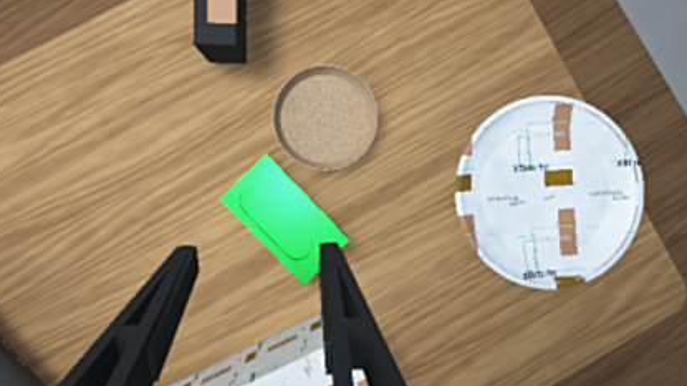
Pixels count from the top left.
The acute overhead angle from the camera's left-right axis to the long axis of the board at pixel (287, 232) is 46°.
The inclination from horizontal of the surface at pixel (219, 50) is 88°.
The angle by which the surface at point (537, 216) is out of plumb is 90°.
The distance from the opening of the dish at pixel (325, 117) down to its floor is 1.0 cm.
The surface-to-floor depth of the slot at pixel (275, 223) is 0.7 cm.
